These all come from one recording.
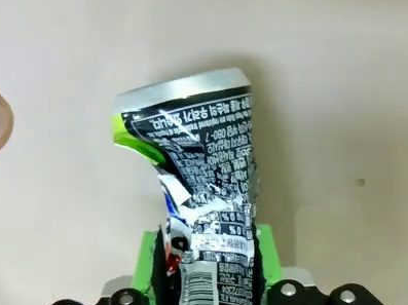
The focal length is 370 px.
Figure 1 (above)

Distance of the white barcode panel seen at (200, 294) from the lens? Roughly 122mm.
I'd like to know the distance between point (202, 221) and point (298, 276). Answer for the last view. Roughly 36mm.
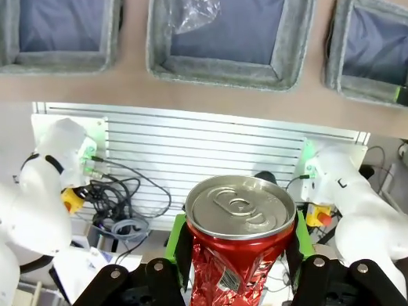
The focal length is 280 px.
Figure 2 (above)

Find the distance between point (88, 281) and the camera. Roughly 970mm.
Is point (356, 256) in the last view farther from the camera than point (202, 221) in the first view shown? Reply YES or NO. YES.
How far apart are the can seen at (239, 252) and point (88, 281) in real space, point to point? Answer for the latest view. Roughly 1078mm.
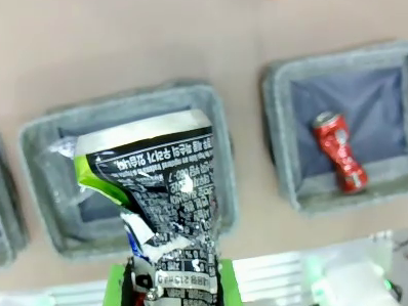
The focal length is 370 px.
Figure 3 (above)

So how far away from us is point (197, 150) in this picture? Roughly 121mm.
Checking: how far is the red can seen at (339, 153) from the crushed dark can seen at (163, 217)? Roughly 484mm.
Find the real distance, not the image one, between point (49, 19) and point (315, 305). Roughly 792mm.
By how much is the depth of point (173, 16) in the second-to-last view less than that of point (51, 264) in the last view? 139mm.
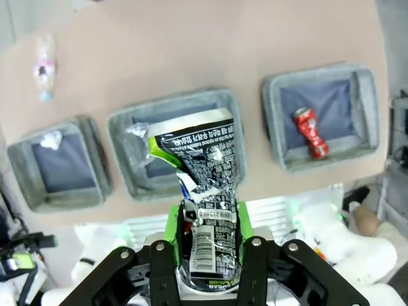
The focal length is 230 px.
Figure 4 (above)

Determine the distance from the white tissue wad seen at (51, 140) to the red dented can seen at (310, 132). Roughly 655mm.
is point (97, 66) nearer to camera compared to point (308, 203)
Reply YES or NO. YES.
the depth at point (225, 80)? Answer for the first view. Roughly 115mm.
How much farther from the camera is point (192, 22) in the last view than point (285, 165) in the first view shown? 326mm.
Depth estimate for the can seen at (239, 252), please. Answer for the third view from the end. Roughly 115mm.
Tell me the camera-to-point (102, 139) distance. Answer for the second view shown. Roughly 788mm.
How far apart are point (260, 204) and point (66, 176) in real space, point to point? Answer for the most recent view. Roughly 640mm.
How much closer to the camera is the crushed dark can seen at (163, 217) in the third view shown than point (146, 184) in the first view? 52mm.
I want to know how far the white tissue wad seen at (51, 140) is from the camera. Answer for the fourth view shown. Roughly 524mm.
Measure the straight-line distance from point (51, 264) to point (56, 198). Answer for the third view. Roughly 140mm.
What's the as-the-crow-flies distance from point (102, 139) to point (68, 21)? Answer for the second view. Roughly 373mm.
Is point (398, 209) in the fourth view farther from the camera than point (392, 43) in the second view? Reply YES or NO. YES.
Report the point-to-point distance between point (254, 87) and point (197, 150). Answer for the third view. Roughly 463mm.
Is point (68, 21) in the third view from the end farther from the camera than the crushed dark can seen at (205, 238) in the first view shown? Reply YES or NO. YES.
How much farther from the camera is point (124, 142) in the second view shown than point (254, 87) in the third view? 237mm.
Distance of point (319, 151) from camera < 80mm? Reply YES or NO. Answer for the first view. NO.
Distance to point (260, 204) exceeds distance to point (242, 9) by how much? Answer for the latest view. Roughly 330mm.
